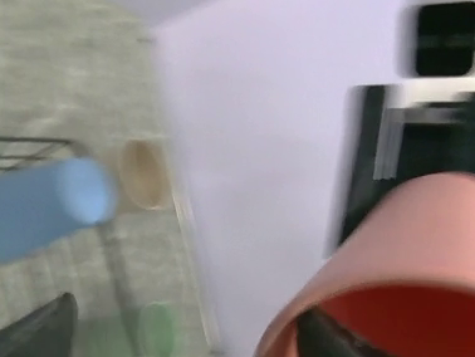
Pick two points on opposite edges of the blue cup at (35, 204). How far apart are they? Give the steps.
True span ~ 7.1 cm
Edges: (26, 168), (46, 245)
Apparent span = sqrt((46 - 26)**2 + (245 - 168)**2) = 80 px
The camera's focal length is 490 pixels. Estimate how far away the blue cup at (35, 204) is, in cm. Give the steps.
Depth = focal length * true span / apparent span = 490 * 7.1 / 80 = 43.5 cm
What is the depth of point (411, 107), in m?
0.277
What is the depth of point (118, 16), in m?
0.823
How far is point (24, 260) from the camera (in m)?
0.556
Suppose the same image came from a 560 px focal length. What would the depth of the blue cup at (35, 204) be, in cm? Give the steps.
Depth = focal length * true span / apparent span = 560 * 7.1 / 80 = 49.7 cm
